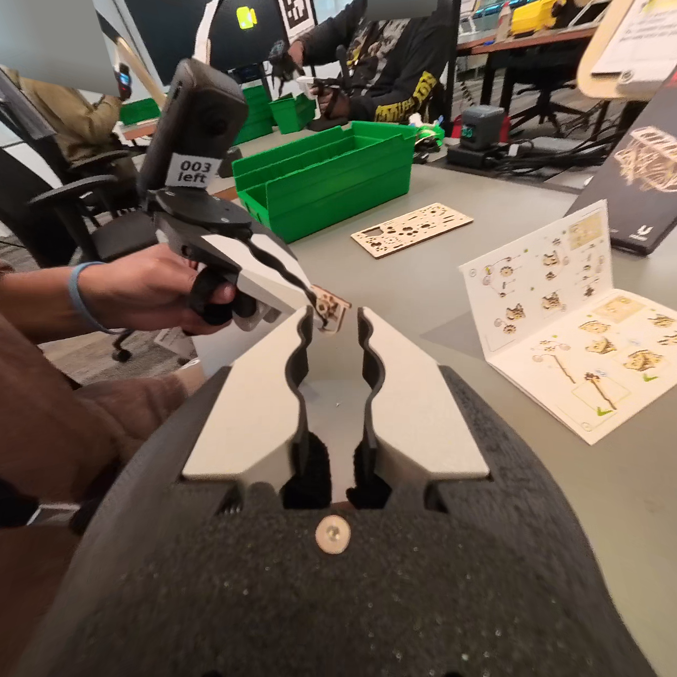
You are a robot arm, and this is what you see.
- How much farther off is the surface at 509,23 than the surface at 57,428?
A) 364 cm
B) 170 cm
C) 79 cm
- B
